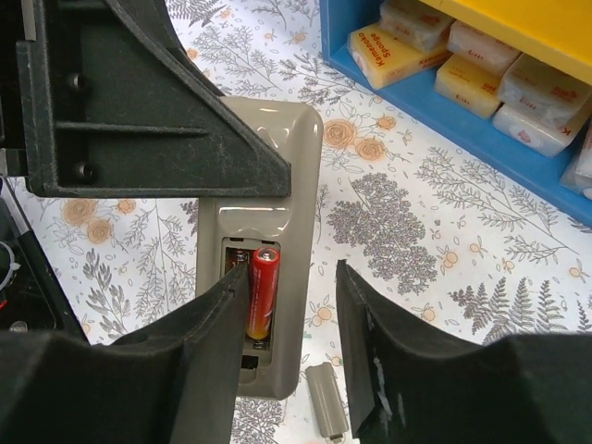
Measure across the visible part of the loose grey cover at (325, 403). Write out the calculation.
Actual size ≈ 2.5 cm
Endpoints: (313, 407), (341, 400)
Size in pixels = √((341 − 313)² + (407 − 400)²) = 29 px
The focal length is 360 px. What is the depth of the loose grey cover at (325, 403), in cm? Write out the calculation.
Distance = focal length × actual size ÷ size in pixels = 360 × 2.5 ÷ 29 = 31.0 cm
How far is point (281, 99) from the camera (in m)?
0.43
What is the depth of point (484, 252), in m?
0.34
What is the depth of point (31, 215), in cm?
41.0
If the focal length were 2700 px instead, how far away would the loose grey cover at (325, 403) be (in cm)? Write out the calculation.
Distance = focal length × actual size ÷ size in pixels = 2700 × 2.5 ÷ 29 = 232.8 cm
